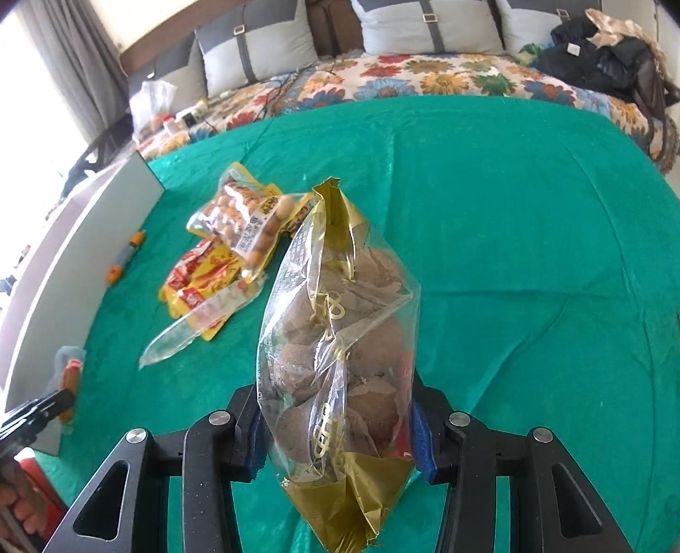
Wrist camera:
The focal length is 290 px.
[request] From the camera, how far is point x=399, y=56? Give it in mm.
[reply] Roughly 839 mm.
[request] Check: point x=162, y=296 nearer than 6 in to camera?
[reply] No.
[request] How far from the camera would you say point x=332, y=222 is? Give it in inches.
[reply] Roughly 4.5 in.
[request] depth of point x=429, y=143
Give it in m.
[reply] Roughly 0.318 m.
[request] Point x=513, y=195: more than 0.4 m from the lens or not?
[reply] No.
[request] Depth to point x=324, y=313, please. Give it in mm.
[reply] Roughly 98 mm.
